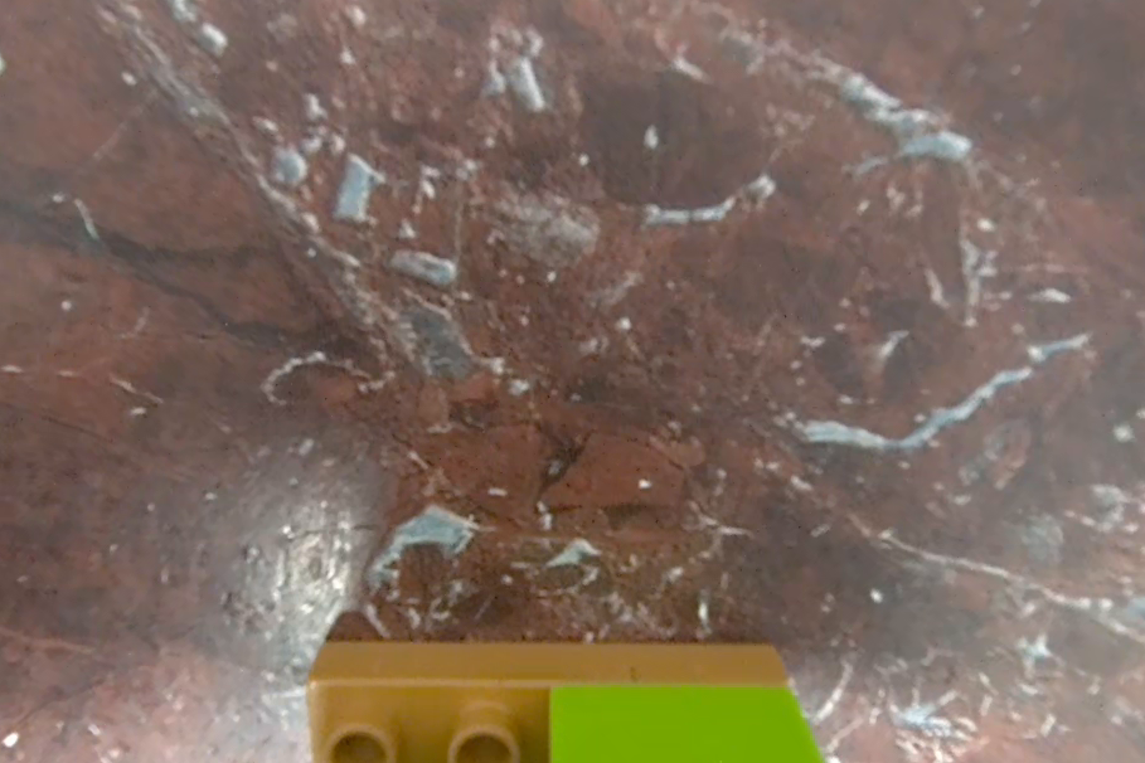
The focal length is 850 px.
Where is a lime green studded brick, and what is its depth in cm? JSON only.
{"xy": [707, 739], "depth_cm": 10.2}
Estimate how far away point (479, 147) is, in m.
0.102
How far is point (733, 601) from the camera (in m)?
0.119
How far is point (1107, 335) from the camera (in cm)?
10.8
